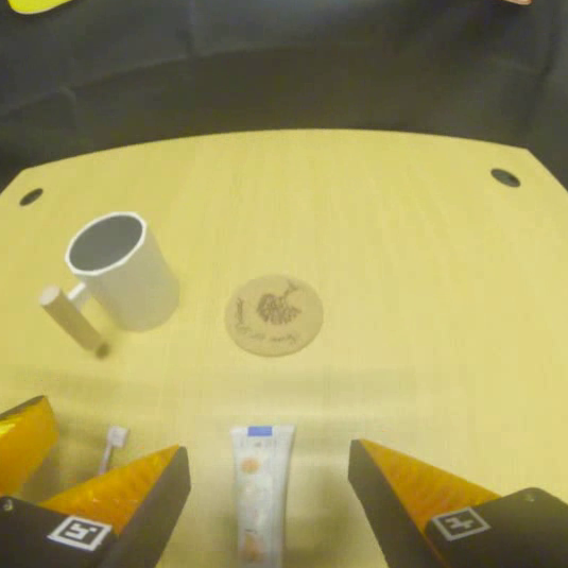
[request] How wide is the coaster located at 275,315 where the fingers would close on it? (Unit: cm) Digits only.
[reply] 9
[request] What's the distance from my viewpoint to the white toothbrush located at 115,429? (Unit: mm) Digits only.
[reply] 268
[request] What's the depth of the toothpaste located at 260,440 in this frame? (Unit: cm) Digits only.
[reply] 25
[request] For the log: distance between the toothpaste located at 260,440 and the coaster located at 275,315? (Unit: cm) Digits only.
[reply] 13
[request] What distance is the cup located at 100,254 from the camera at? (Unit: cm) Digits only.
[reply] 30
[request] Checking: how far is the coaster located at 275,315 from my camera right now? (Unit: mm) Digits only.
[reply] 324
